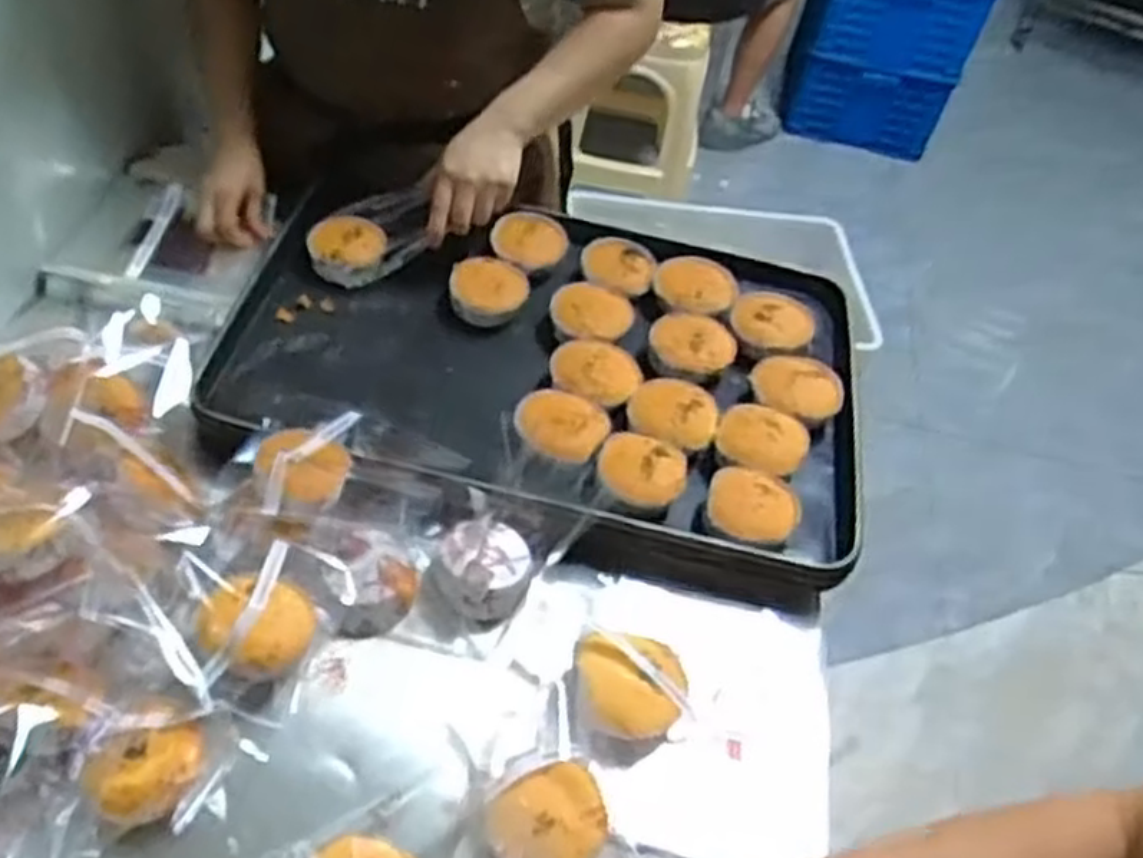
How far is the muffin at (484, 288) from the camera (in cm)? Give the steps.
Edge pixels: (447, 292), (530, 292)
Physical size ≈ 8.4 cm
Apparent size = 530 - 447 = 83 px
Focal length ≈ 1000 px
Distance from the camera = focal length × physical size / apparent size = 1000 × 8.4 / 83 = 101.2 cm
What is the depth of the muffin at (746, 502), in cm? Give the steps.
Edge pixels: (703, 509), (801, 509)
Physical size ≈ 8.1 cm
Apparent size = 801 - 703 = 98 px
Distance from the camera = focal length × physical size / apparent size = 1000 × 8.1 / 98 = 82.7 cm
